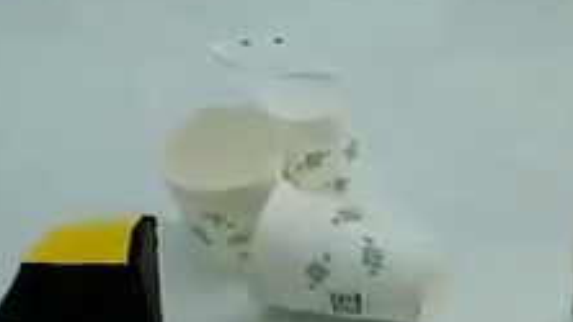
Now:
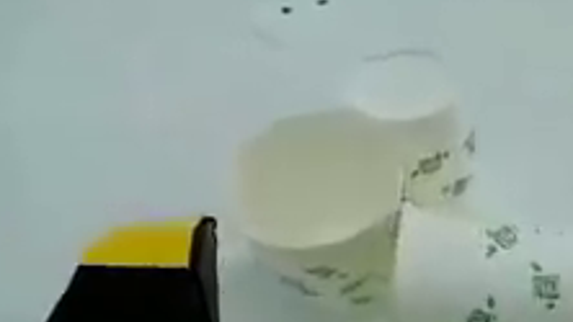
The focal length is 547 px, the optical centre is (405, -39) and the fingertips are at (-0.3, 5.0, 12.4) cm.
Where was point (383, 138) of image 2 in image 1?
[277, 132]
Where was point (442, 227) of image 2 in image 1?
[305, 201]
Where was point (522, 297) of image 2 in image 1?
[353, 261]
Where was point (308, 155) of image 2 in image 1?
[221, 135]
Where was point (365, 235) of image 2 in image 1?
[242, 191]
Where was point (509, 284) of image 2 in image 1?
[344, 249]
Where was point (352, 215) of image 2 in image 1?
[240, 176]
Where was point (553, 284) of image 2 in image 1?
[378, 256]
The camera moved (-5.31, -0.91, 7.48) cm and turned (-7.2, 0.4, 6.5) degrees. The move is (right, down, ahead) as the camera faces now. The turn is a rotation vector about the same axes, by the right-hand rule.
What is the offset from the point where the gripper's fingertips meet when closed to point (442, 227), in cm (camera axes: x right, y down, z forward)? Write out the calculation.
Match in image 1: (305, 201)
Lens distortion: too large to triangulate
Depth ≈ 18.7 cm
Right of the camera ≈ 1.4 cm
Down from the camera ≈ 10.0 cm
Offset = (right, down, depth) - fingertips = (1.4, 10.0, 18.7) - (-0.3, 5.0, 12.4) = (1.7, 5.0, 6.3) cm
If I closed now, would that point be between the fingertips? no
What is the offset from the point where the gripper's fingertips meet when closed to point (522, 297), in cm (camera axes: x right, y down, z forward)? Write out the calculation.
Match in image 1: (353, 261)
Lens distortion: too large to triangulate
Depth ≈ 16.6 cm
Right of the camera ≈ 4.2 cm
Down from the camera ≈ 12.1 cm
Offset = (right, down, depth) - fingertips = (4.2, 12.1, 16.6) - (-0.3, 5.0, 12.4) = (4.5, 7.1, 4.2) cm
If I closed now, would that point be between the fingertips? no
